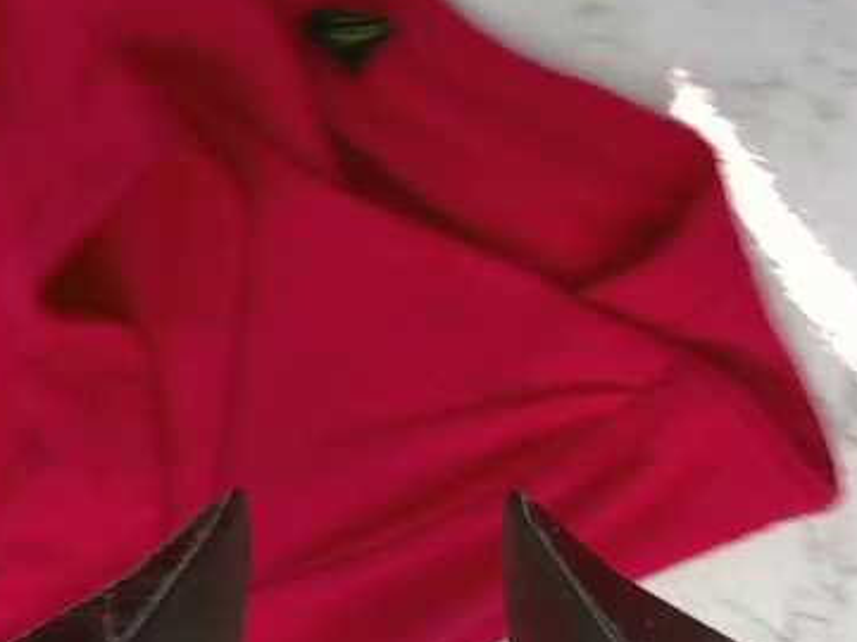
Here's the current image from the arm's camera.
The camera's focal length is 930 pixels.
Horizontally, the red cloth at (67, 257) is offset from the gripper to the left.
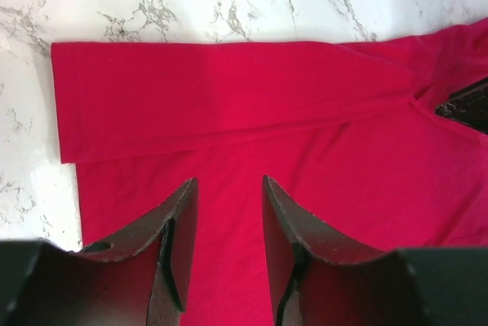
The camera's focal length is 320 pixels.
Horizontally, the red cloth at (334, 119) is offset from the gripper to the right.
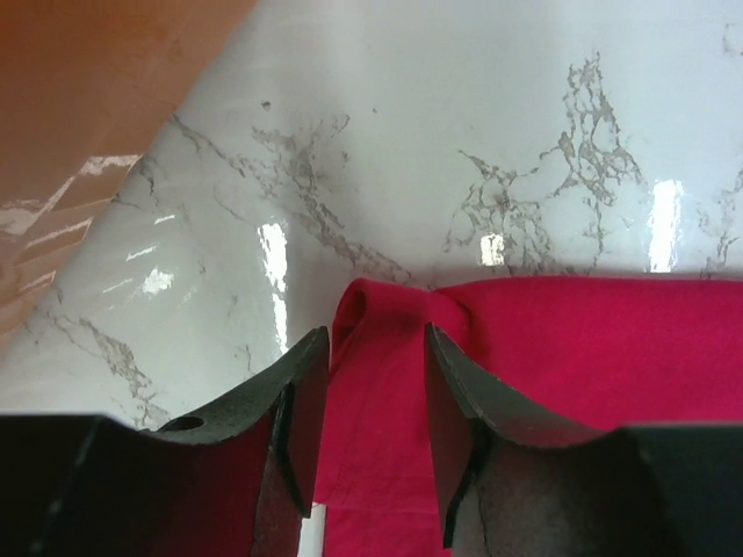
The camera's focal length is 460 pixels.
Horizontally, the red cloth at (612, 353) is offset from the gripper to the right.
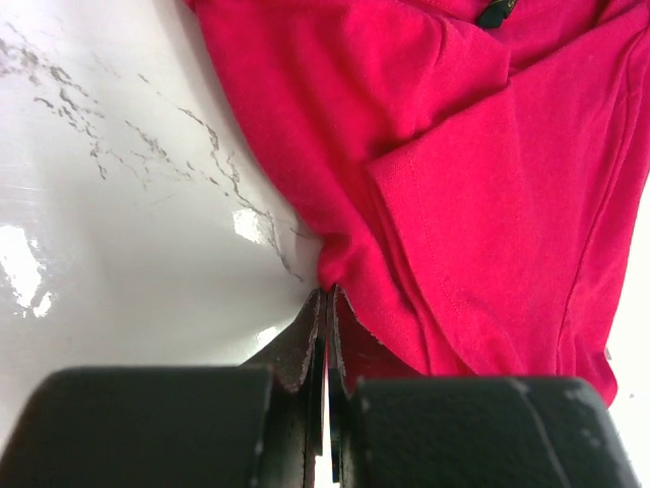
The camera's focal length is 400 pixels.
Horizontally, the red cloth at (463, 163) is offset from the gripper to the right.
